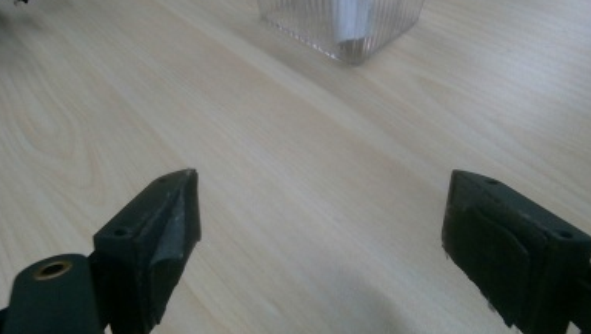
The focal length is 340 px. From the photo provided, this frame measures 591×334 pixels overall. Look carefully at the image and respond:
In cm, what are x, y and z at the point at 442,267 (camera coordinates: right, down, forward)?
(6.5, 4.4, 14.9)

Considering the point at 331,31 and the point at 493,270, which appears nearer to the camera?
the point at 493,270

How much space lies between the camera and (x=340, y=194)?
0.173 metres

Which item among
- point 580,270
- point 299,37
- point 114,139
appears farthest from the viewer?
point 299,37

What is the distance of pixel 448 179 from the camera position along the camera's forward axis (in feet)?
0.573

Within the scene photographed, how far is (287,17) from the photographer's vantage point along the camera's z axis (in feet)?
0.790

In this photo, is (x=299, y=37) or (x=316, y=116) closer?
(x=316, y=116)

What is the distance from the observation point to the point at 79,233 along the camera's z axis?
16.7 cm

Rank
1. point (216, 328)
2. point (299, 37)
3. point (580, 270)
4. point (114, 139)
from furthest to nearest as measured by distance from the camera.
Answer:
point (299, 37) → point (114, 139) → point (216, 328) → point (580, 270)

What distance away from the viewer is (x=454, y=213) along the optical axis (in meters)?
0.090

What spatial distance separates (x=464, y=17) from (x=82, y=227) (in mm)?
292

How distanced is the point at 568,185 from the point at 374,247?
10.5 centimetres

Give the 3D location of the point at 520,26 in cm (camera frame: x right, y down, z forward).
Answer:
(16.5, -10.3, 24.5)

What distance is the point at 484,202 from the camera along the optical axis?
8.0 centimetres

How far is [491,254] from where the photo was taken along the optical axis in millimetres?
77

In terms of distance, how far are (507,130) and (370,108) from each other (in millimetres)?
78

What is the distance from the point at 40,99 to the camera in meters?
0.226

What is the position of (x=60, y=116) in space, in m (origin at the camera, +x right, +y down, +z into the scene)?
(-0.154, -0.033, 0.215)

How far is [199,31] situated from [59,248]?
0.182 meters

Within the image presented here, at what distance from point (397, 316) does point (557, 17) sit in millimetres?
256

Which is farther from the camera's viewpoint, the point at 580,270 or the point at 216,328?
the point at 216,328

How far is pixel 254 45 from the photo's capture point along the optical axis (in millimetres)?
247

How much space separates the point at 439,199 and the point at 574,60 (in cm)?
15.1
